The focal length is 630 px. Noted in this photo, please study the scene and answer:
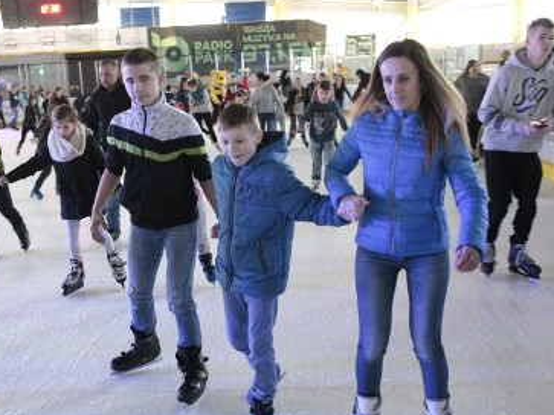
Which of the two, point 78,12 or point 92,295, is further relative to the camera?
point 78,12

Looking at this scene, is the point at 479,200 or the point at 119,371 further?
the point at 119,371

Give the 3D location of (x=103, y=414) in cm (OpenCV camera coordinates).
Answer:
(-63, 75, 224)

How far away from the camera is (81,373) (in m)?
2.58

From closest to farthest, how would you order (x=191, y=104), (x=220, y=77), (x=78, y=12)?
(x=191, y=104)
(x=220, y=77)
(x=78, y=12)

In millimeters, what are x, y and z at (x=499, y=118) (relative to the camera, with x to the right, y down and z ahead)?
(1173, -470, 3418)

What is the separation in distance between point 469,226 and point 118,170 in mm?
1396

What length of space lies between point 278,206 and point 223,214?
0.20 meters

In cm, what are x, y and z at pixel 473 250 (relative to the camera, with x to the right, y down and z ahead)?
(53, 12, 173)

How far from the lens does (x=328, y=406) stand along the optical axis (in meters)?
2.25

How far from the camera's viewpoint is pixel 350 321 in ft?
10.1

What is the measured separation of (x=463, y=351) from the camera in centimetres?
269

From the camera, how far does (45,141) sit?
4.05 meters

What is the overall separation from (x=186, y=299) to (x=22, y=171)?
6.38ft

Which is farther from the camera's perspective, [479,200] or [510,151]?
[510,151]

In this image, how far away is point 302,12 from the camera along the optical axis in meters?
28.2

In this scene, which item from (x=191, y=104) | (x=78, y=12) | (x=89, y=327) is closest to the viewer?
(x=89, y=327)

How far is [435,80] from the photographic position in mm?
1816

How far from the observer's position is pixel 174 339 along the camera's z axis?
9.58ft

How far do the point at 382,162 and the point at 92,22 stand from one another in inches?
810

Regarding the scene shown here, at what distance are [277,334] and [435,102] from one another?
4.78ft

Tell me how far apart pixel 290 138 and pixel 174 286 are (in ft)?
28.8

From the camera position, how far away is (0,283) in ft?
12.8
